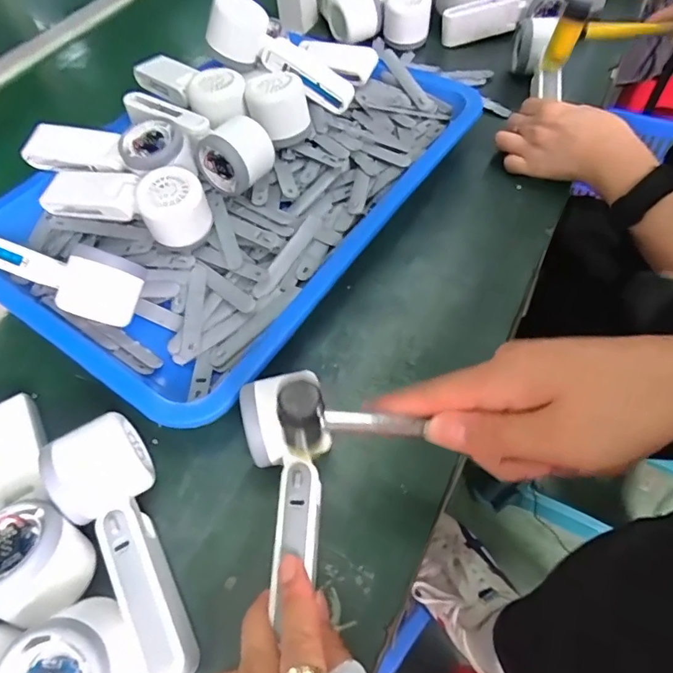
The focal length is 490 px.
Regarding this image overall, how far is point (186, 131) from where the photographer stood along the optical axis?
466 millimetres

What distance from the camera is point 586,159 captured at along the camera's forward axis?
45.3 centimetres

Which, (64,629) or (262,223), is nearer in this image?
(64,629)

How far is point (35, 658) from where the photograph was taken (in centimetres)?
24.8

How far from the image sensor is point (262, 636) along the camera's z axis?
0.252 metres

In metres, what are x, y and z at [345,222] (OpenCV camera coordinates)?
(0.008, -0.104, 0.446)

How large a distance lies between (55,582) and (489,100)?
1.994 ft

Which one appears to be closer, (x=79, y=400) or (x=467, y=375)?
(x=467, y=375)

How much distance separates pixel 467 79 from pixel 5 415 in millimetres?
602

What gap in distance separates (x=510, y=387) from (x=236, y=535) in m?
0.208

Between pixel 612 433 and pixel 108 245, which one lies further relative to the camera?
pixel 108 245

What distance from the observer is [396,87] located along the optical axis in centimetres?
55.8

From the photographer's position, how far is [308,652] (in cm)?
22.9

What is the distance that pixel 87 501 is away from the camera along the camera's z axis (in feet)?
0.994

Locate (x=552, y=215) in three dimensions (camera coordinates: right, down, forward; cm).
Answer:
(20.6, -11.6, 46.8)

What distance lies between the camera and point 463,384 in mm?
244

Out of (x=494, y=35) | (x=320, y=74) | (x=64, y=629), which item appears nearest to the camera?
(x=64, y=629)

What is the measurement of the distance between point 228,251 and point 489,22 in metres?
0.490

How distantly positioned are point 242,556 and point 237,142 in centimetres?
37.1

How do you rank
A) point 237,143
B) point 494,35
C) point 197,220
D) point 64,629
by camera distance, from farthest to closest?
1. point 494,35
2. point 237,143
3. point 197,220
4. point 64,629

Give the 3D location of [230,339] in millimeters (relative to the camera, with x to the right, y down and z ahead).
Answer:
(-86, 3, 396)

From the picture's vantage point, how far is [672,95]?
112.4 cm

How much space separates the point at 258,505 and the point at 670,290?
286mm
